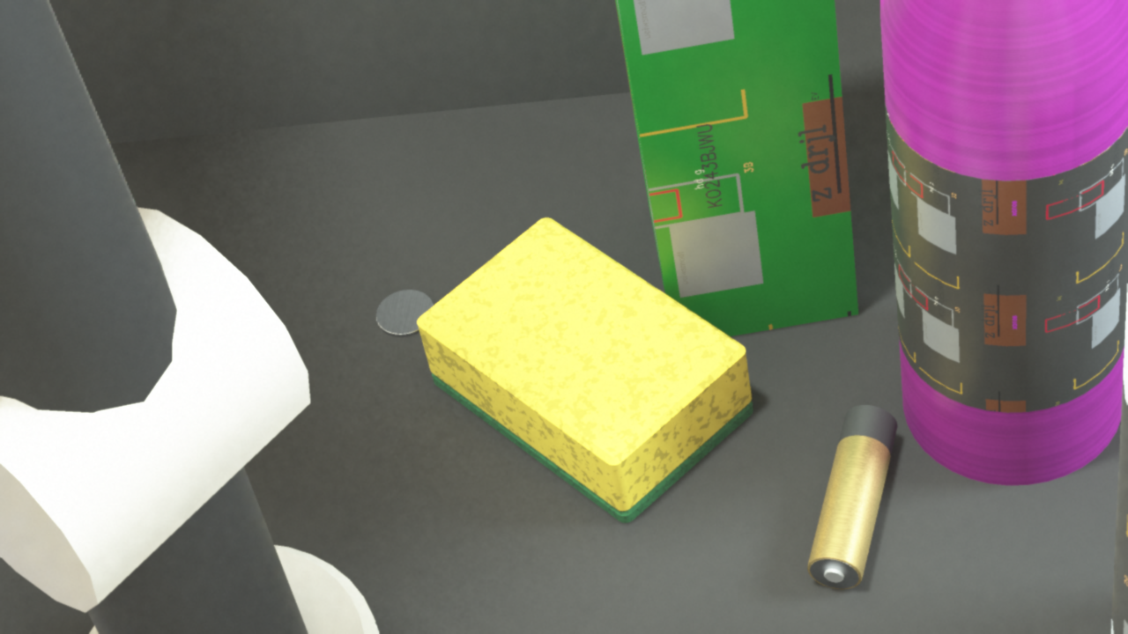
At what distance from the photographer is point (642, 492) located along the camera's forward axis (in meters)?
0.85

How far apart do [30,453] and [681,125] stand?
0.27 metres

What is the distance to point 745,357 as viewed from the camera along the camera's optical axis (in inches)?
33.85

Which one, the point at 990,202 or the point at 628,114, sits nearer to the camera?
the point at 990,202

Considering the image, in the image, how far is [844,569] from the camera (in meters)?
0.82

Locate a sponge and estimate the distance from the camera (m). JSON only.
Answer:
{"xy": [587, 368], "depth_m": 0.860}

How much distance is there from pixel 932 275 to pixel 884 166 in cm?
17.5

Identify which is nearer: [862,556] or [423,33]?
[862,556]

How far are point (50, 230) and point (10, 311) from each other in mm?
27

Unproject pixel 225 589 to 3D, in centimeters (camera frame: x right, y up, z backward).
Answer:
(-9.9, -8.0, -73.2)

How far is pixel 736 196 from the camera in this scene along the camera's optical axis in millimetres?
852

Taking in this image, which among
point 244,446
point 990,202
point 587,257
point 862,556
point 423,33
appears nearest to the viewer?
point 244,446

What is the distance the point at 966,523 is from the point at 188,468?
0.29 m

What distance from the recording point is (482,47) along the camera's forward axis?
3.215 ft

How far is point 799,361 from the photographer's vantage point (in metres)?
0.90

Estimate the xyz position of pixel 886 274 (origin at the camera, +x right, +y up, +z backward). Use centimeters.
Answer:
(11.9, 1.6, -91.7)

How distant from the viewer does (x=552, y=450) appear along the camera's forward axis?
86.4 cm

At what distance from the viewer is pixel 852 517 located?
82.6 centimetres
